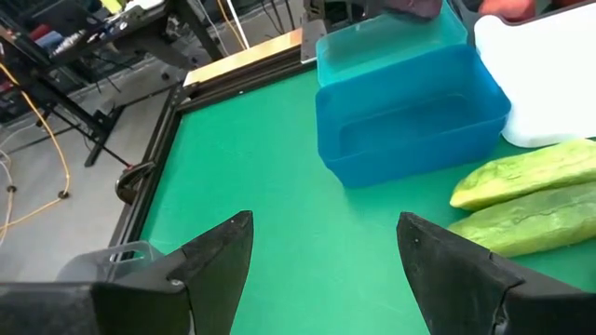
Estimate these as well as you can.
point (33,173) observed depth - 262cm.
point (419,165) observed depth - 32cm.
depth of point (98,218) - 187cm.
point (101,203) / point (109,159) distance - 44cm.
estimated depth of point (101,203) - 196cm.
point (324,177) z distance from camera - 37cm.
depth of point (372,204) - 33cm.
